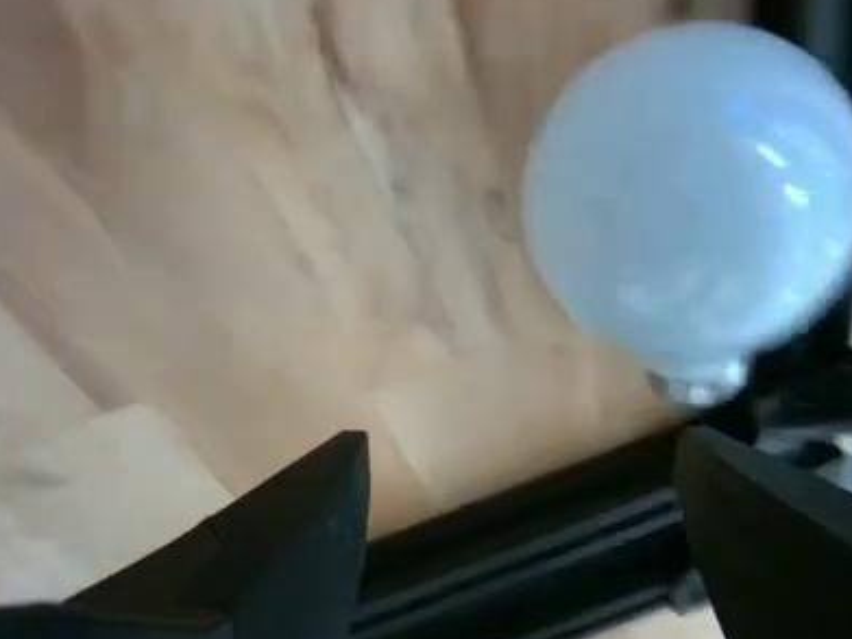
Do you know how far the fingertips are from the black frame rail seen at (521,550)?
11.4 centimeters

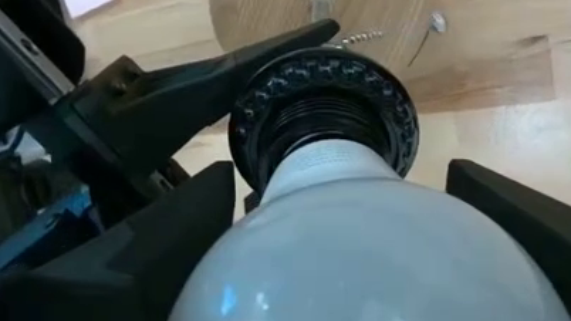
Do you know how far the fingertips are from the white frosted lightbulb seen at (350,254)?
5.0 centimeters

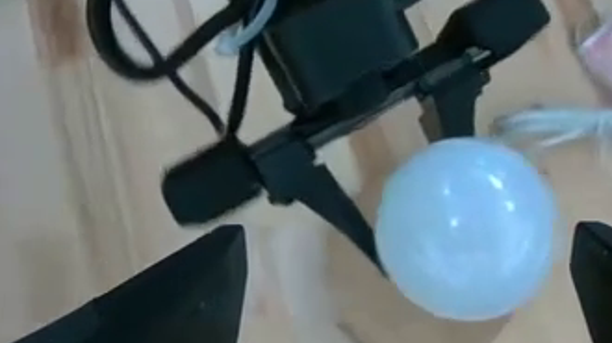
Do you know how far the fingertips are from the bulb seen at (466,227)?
7.5 centimeters

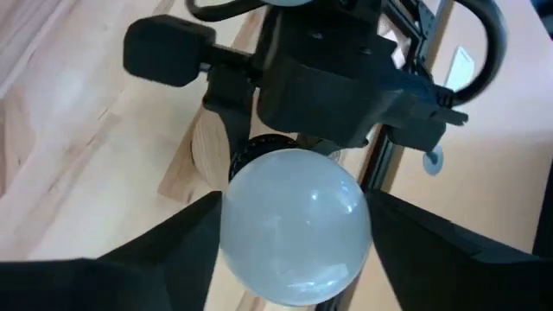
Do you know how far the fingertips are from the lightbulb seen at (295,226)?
1.6 centimeters

